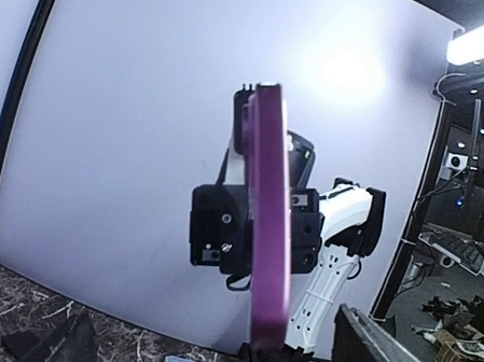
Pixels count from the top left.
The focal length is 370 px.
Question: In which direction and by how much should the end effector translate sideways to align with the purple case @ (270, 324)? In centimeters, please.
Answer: 1.1 cm right.

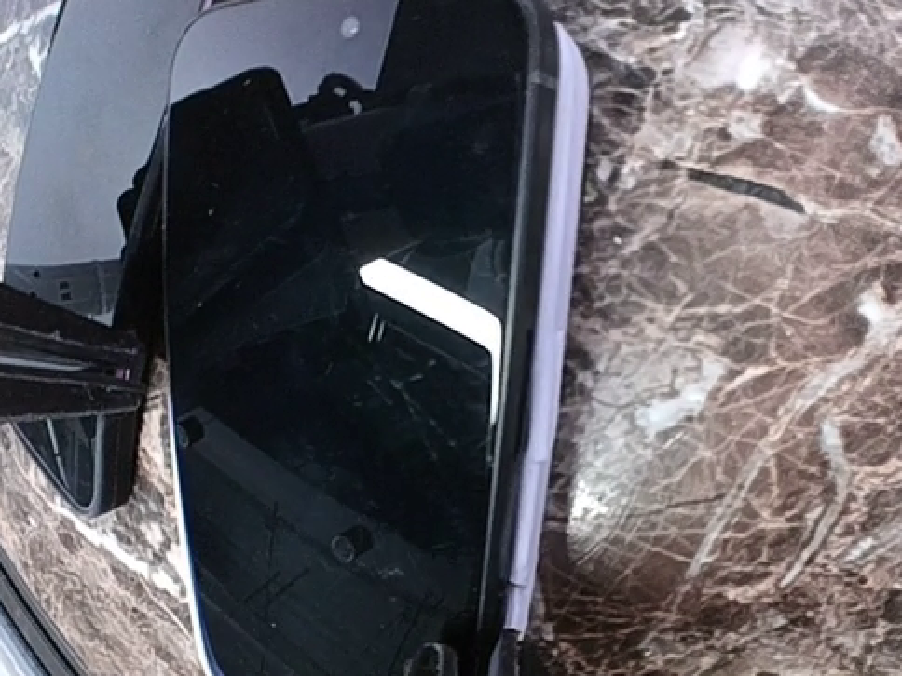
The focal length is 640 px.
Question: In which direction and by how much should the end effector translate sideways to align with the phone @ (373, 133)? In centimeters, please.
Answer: 1.5 cm left.

